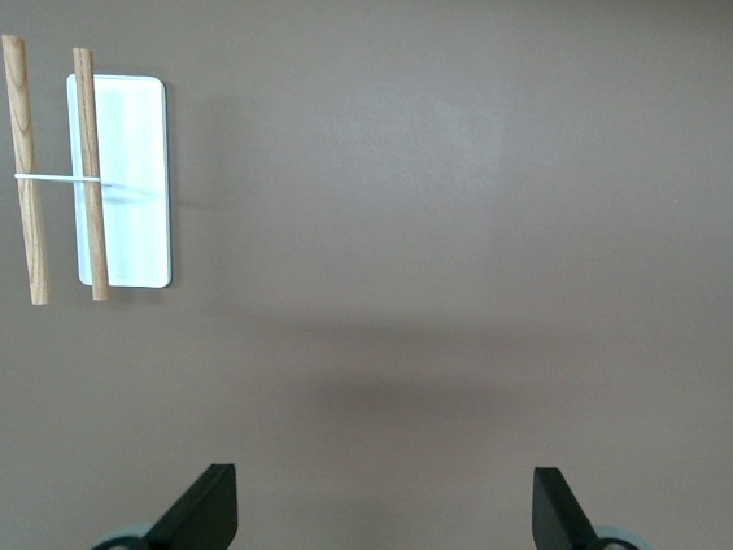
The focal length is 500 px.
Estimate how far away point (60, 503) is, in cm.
64.2
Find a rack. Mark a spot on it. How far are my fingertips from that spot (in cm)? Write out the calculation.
Where the fingertips would meet: pixel (387, 477), depth ≈ 16.4 cm
Rack: pixel (90, 165), depth ≈ 48.4 cm
Ahead = object depth - fingertip depth = 48.4 - 16.4 = 32.0 cm
Right of the fingertips ≈ -30.9 cm
Down from the fingertips ≈ -18.1 cm
Straight-line distance = √(ahead² + right² + down²) = √(32.0² + (-30.9)² + (-18.1)²) = 48.0 cm
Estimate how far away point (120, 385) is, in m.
0.619
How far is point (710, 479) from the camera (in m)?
0.642
